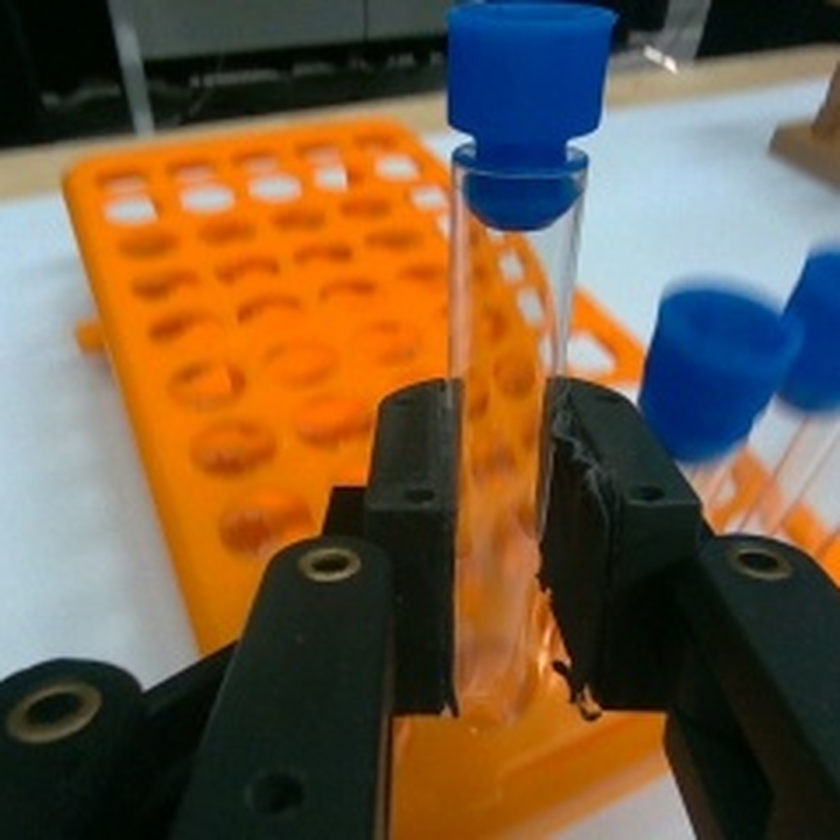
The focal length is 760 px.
<question>Width across the blue cap located at (x=722, y=348), please.</question>
<answer>Around 0.014 m.</answer>
<question>Which has the larger depth value, the orange plastic rack located at (x=264, y=236) or the blue cap located at (x=722, y=348)?</question>
<answer>The orange plastic rack.</answer>
